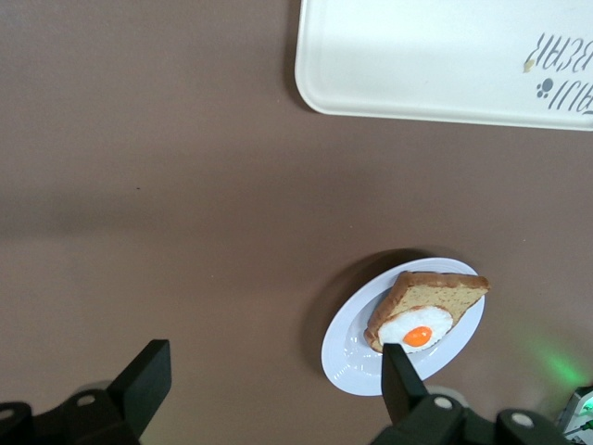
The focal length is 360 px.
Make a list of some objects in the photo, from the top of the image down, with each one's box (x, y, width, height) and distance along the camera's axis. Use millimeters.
- white rectangular tray: [296, 0, 297, 131]; 343 mm
- white oval plate: [322, 258, 163, 138]; 444 mm
- toast slice: [364, 272, 126, 80]; 400 mm
- fried egg: [378, 306, 75, 47]; 421 mm

